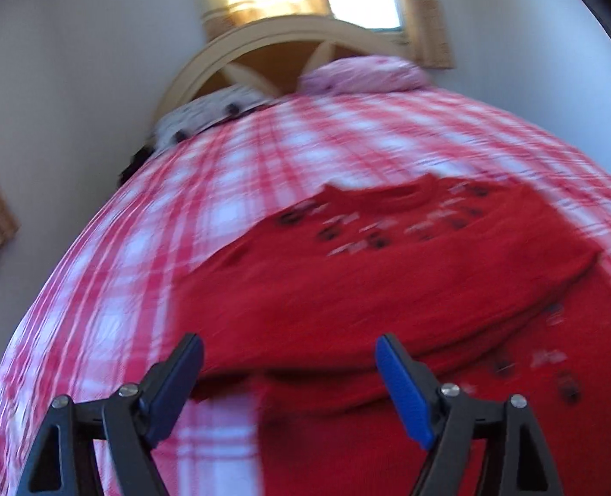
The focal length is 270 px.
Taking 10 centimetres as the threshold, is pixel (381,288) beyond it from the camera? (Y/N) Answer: Y
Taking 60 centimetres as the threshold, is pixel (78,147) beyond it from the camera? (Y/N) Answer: Y
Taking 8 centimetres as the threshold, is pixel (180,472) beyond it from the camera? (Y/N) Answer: Y
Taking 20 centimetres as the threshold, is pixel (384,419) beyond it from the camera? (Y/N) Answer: N
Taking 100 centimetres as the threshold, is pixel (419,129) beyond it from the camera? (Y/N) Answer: N
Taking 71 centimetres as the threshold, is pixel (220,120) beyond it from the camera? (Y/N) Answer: Y
